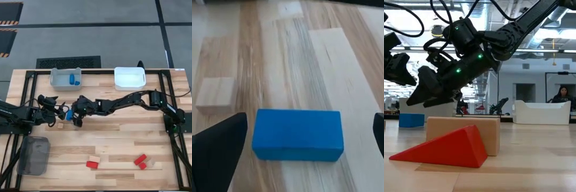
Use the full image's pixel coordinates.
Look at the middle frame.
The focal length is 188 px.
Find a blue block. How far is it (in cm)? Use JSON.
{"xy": [298, 135], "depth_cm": 12.3}
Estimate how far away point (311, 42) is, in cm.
22.3
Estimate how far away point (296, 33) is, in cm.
23.3
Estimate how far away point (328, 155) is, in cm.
12.9
